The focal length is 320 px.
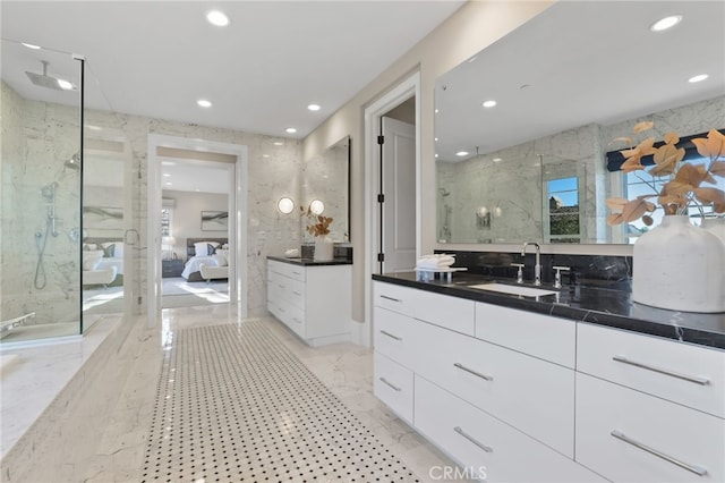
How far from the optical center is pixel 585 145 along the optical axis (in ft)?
5.19

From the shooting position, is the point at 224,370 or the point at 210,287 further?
the point at 210,287

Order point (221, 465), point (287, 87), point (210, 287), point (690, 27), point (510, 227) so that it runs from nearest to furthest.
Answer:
point (690, 27), point (221, 465), point (510, 227), point (287, 87), point (210, 287)

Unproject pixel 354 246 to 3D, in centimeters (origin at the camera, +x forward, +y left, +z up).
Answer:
(350, 9, -6)

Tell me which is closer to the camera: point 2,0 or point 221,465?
point 221,465

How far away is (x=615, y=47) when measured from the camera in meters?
1.41

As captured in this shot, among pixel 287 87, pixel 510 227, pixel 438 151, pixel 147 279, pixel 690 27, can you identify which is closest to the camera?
pixel 690 27

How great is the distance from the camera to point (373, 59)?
9.07 feet

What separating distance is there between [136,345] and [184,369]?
879mm

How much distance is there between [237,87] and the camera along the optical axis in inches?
130

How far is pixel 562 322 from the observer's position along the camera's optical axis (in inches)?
40.8

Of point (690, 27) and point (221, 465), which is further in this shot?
point (221, 465)

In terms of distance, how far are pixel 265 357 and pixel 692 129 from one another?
3.17 metres

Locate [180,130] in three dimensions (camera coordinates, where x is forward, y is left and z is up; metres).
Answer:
(4.30, 2.42, 1.47)

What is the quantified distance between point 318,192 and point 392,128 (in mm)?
1453

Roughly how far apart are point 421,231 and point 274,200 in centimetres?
299

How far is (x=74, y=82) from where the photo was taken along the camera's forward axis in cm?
272

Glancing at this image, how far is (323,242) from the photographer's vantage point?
3.70m

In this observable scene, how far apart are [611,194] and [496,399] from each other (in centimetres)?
105

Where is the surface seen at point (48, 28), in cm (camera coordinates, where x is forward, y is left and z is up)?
(236, 230, 155)

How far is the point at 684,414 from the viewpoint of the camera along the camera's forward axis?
781mm

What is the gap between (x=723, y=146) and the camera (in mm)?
1035

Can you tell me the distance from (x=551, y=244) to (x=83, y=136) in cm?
356
